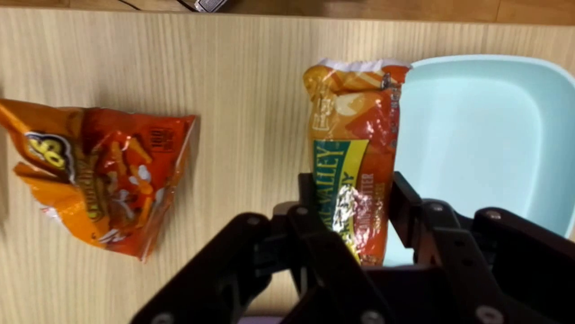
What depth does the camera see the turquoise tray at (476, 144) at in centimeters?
Approximately 27.2 cm

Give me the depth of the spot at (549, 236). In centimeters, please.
Approximately 11.0 cm

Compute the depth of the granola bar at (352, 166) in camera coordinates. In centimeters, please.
Approximately 15.3 cm

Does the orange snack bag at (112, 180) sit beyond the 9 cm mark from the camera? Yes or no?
Yes

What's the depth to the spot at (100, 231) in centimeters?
Approximately 20.5 cm

